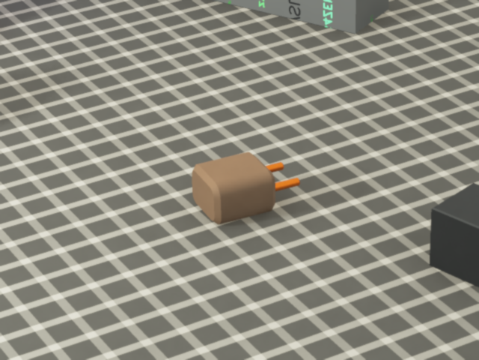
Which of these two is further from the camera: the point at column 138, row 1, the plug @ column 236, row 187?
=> the point at column 138, row 1
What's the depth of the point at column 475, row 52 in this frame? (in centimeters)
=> 107.1 cm
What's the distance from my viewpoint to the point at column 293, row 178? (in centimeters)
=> 90.8 cm
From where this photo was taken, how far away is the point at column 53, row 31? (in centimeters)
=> 111.3 cm
